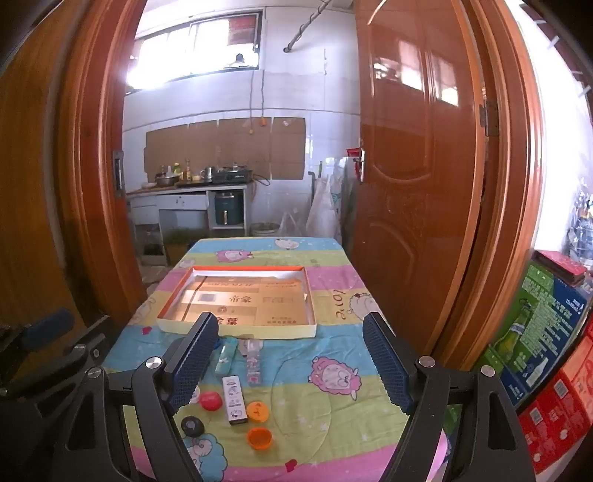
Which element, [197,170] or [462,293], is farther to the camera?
[197,170]

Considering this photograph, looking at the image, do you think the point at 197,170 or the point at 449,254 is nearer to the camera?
the point at 449,254

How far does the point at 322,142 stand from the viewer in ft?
7.055

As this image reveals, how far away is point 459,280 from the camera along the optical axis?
0.520 meters

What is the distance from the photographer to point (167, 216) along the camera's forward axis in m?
1.960

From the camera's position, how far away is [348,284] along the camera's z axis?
572 mm

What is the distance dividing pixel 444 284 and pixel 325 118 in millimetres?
2108

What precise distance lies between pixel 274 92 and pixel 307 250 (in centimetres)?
201.2

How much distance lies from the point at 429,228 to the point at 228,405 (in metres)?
0.703

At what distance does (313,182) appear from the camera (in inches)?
88.98

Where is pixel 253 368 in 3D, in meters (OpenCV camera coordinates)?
(-0.057, 0.168, 0.303)

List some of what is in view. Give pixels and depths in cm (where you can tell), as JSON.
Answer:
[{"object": "clear patterned lighter", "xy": [253, 362]}, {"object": "white printed box", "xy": [234, 400], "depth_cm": 25.6}, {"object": "teal lighter", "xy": [226, 355], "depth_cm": 33.6}]

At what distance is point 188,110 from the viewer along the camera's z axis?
1917 mm

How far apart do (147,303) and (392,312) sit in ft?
2.888

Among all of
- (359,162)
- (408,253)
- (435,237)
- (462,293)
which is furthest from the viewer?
(359,162)

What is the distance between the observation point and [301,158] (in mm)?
2196

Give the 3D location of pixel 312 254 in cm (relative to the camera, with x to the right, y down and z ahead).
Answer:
(6.7, 0.3, 74.4)

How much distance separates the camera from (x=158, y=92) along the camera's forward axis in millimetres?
1787
